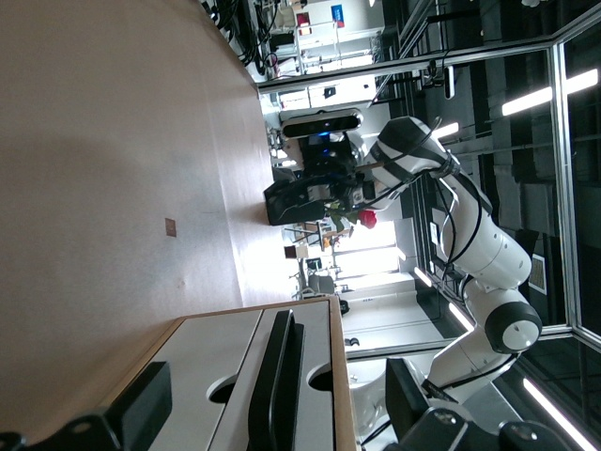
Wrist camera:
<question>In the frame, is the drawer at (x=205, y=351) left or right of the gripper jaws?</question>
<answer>Left</answer>
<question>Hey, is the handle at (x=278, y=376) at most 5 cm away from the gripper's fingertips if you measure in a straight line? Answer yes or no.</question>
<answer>No</answer>
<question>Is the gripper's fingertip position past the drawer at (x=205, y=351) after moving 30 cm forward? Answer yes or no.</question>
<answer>Yes</answer>
